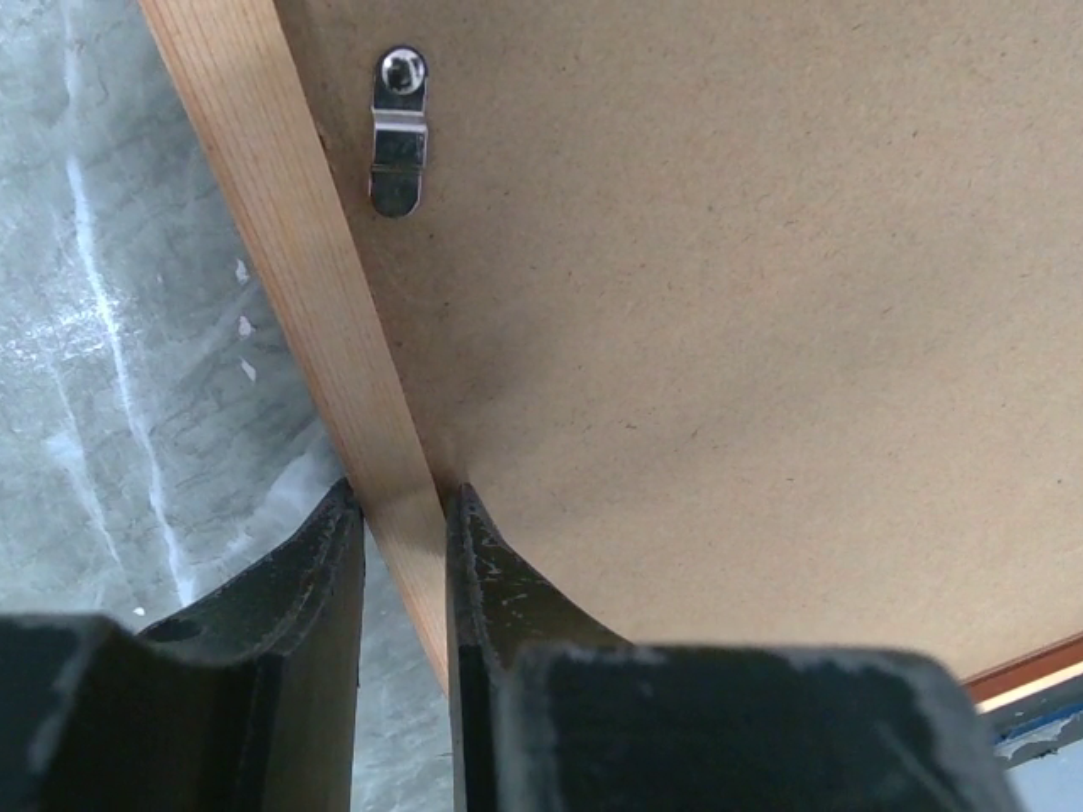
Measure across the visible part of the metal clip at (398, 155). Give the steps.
Actual size ≈ 2.4 cm
Edges: (396, 217), (402, 46)
Size in the image = sqrt((402 - 396)^2 + (217 - 46)^2) = 171 px
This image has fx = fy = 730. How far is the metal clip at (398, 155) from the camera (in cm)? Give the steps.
Distance = focal length * actual size / size in the image = 730 * 2.4 / 171 = 10.2 cm
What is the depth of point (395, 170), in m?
0.109
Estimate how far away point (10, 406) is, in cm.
12.3
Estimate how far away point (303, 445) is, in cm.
14.5
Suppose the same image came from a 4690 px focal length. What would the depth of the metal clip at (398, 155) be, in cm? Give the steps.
Distance = focal length * actual size / size in the image = 4690 * 2.4 / 171 = 65.8 cm
